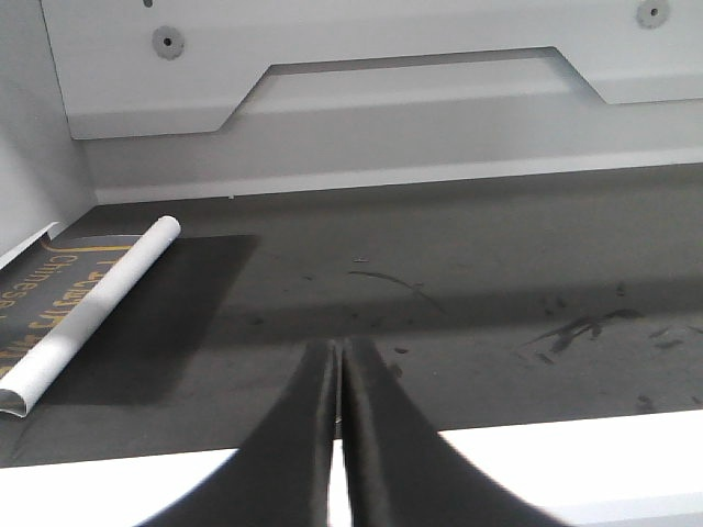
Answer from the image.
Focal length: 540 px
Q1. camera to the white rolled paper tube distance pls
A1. Roughly 0.561 metres.

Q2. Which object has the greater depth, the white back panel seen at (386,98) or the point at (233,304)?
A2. The white back panel seen at (386,98).

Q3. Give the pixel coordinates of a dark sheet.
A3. (177,313)

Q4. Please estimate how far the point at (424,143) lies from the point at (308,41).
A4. Roughly 0.283 metres.

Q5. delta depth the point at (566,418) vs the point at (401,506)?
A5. Roughly 0.347 metres.

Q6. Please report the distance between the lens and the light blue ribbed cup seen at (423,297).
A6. Not visible.

